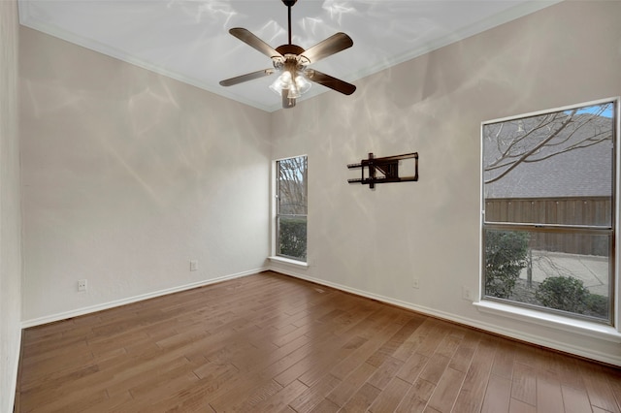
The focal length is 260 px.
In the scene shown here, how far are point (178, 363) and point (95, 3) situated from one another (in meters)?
3.16

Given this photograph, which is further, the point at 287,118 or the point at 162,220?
the point at 287,118

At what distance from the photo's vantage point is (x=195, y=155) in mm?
3709

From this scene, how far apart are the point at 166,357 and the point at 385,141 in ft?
10.3

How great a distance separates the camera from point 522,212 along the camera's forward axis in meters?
2.38

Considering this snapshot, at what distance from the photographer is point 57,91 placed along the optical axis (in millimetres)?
2627

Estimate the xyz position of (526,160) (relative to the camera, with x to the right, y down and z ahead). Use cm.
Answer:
(200, -43, 238)

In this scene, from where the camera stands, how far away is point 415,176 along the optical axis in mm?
2938

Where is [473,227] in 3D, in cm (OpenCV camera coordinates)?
(162, 21, 254)

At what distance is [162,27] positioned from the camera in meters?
2.57

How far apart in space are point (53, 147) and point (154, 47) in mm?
1501

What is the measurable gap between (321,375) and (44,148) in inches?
132

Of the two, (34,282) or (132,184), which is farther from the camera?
(132,184)

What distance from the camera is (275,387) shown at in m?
1.74

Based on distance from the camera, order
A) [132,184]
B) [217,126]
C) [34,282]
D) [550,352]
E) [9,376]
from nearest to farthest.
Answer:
[9,376]
[550,352]
[34,282]
[132,184]
[217,126]

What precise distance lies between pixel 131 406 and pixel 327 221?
283 centimetres

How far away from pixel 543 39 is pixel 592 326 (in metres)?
2.39

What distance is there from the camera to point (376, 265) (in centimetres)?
326

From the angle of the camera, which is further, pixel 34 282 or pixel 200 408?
pixel 34 282

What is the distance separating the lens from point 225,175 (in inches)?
160

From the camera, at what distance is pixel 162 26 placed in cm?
256

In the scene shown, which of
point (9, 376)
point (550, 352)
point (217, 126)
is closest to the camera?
point (9, 376)

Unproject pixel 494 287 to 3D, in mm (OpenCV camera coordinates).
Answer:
(1815, 800, 2529)
